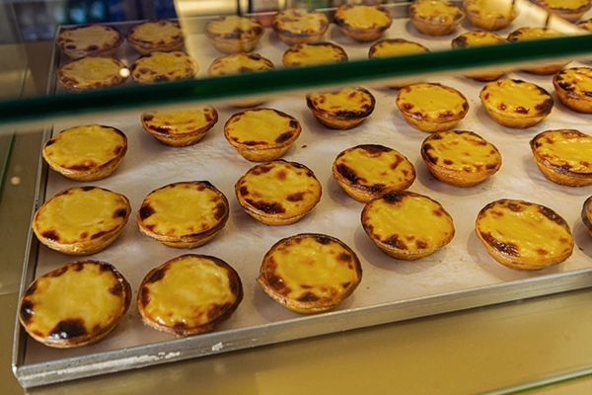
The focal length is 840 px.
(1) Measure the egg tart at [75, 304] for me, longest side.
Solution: 7.4 cm
